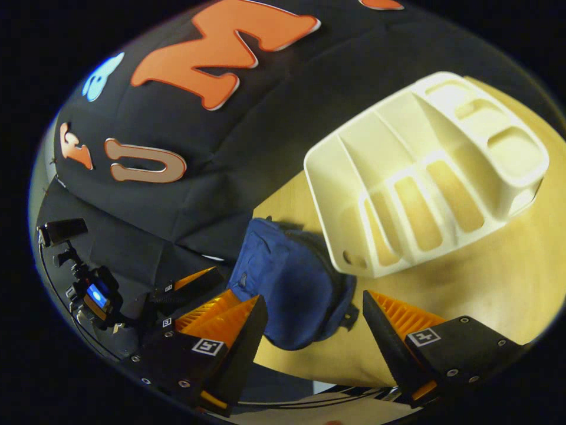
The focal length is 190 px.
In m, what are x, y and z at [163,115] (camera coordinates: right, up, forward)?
(-0.316, 0.280, 0.349)

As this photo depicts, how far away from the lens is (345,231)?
0.332 metres

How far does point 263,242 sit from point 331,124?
0.415 m

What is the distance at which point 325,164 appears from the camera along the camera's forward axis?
1.135 ft

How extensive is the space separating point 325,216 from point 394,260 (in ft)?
0.563

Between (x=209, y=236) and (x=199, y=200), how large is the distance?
0.249m

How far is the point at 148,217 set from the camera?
69.9 cm

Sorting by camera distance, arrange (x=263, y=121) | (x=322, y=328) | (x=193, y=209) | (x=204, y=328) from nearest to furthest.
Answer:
(x=204, y=328), (x=322, y=328), (x=263, y=121), (x=193, y=209)

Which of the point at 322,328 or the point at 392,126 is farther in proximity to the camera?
the point at 322,328

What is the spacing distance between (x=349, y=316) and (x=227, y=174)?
58.7 cm

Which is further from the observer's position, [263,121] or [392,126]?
[263,121]

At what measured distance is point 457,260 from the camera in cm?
20.9

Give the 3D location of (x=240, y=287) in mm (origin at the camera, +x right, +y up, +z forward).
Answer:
(-133, -252, 517)

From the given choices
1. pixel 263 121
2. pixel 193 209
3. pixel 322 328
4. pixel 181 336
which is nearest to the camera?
pixel 181 336

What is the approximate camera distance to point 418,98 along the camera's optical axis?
19.0cm

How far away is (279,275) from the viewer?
0.395m

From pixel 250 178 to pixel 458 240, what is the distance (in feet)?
2.075

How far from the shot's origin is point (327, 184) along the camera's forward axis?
1.190 feet

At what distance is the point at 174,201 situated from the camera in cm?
67.0

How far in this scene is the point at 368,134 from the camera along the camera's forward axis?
284 millimetres

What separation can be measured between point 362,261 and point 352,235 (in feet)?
0.201

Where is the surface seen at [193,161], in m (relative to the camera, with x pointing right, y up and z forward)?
(-0.285, 0.180, 0.527)

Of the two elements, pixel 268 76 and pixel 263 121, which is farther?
pixel 263 121
